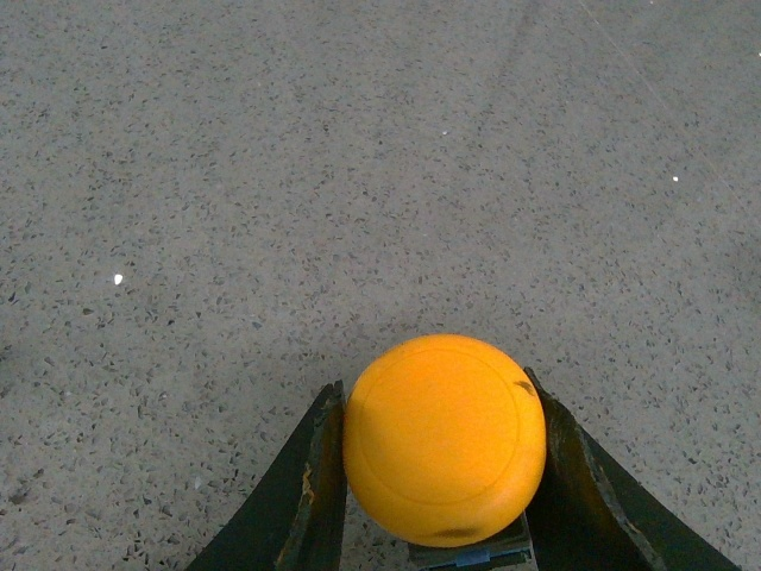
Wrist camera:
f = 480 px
> Would you mind estimating how wide the yellow button is? Answer in inches. Reply in plain English.
I'd say 1.4 inches.
> Checking: how far is the yellow button from my camera right now? Answer in inches. Reply in plain English.
Its depth is about 3.1 inches.
